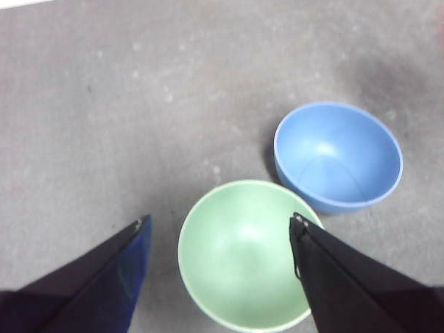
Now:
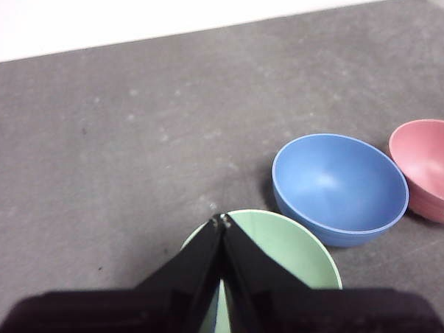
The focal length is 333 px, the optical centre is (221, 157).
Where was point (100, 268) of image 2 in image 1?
[113, 226]
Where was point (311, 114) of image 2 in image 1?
[317, 75]
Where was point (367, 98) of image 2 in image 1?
[375, 58]
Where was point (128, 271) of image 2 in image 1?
hidden
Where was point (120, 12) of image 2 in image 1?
out of view
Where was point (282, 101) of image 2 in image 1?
[288, 60]
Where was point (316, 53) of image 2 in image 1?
[327, 4]
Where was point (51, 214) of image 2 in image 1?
[64, 174]
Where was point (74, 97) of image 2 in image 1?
[76, 51]
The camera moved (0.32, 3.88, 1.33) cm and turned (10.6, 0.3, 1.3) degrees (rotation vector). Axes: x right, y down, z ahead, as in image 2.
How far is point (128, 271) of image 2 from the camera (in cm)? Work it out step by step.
Same point in image 1: hidden, so can't triangulate
Depth ≈ 38.0 cm
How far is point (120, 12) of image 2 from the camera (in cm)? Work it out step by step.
Same point in image 1: out of view, so can't triangulate
Depth ≈ 71.2 cm
